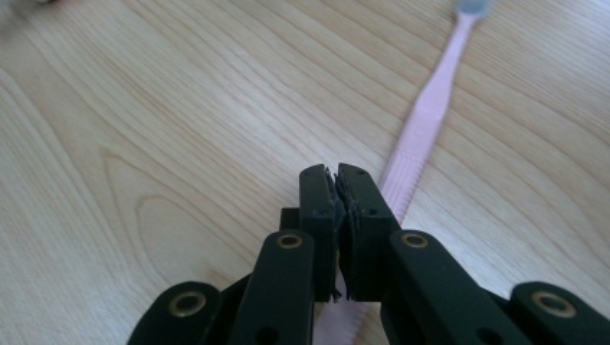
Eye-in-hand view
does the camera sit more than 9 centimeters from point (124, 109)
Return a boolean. True
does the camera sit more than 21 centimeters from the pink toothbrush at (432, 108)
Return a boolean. False
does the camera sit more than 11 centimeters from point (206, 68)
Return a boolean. True
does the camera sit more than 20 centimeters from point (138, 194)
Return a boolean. False
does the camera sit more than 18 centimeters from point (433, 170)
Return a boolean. False
